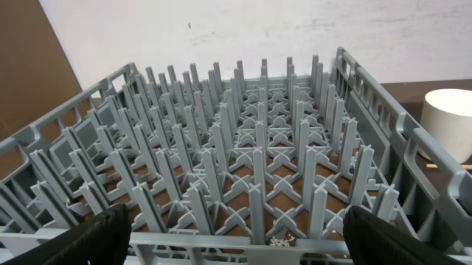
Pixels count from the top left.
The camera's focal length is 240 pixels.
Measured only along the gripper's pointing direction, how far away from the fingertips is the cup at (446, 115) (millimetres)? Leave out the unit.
192
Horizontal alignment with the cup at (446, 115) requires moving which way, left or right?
right
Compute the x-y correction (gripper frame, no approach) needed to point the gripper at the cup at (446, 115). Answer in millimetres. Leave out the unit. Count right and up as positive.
(249, -33)
